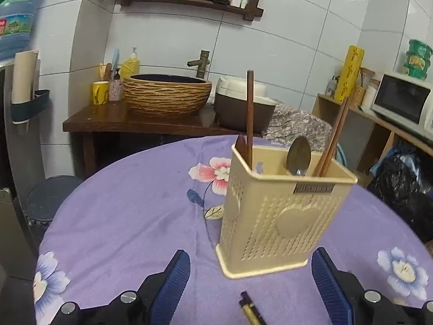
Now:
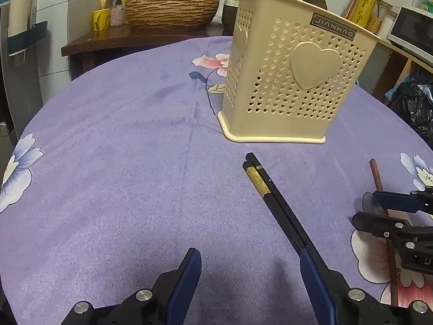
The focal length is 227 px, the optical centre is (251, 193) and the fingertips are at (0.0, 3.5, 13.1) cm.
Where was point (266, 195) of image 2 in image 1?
out of view
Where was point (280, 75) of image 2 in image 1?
[267, 234]
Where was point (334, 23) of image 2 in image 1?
[314, 185]
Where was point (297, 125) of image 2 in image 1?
[283, 259]
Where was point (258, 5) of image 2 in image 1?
[248, 186]
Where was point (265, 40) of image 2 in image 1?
[255, 213]
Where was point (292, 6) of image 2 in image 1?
[277, 184]
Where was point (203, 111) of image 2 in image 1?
[203, 245]
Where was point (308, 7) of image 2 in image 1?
[292, 181]
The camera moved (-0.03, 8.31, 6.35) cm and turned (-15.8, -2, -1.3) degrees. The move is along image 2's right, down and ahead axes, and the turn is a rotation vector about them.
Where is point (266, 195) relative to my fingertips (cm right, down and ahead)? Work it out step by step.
Match in image 1: out of view, so can't triangulate
Estimated depth: about 18.6 cm
Right of the camera = (x - centre x) * depth / focal length = (266 - 251) * 18.6 / 227 = 1.2 cm
Down from the camera = (y - centre y) * depth / focal length = (195 - 193) * 18.6 / 227 = 0.2 cm
From the fingertips = (right, down, depth) - fingertips = (1.2, 0.2, 18.6) - (0.0, 3.5, 13.1) = (1.2, -3.3, 5.5) cm
Between the fingers? no
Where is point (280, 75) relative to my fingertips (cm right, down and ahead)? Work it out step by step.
Match in image 1: (267, 234)
Lens distortion: too large to triangulate
Estimated depth: about 18.4 cm
Right of the camera: about 2.6 cm
Down from the camera: about -10.6 cm
From the fingertips = (right, down, depth) - fingertips = (2.6, -10.6, 18.4) - (0.0, 3.5, 13.1) = (2.6, -14.1, 5.3) cm
Between the fingers? no
